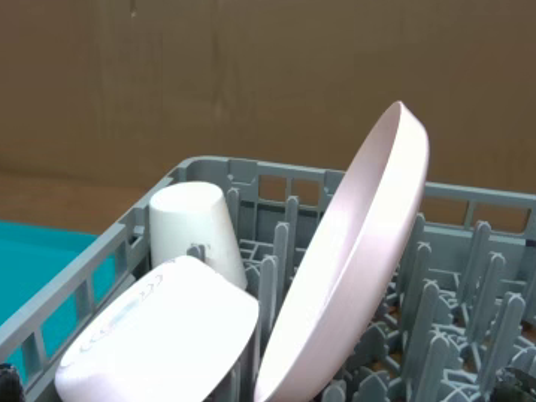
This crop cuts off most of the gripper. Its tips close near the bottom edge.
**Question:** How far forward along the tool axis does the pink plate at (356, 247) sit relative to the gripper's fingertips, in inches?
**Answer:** 3.6in

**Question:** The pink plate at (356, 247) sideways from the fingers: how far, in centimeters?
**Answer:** Right: 3.8cm

